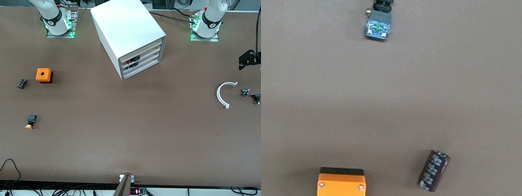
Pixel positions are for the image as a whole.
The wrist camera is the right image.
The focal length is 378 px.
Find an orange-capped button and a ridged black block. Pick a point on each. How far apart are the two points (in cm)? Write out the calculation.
Orange-capped button: pixel (380, 13), depth: about 55.1 cm
Ridged black block: pixel (432, 169), depth: about 59.6 cm
Offset in the image plane: about 25.1 cm
Depth offset = 59.6 - 55.1 = 4.5 cm
Total distance = sqrt(offset in the image plane^2 + depth offset^2) = sqrt(25.1^2 + 4.5^2) = 25.5 cm
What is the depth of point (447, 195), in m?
0.630
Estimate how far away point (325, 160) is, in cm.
61.7
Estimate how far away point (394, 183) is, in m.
0.626
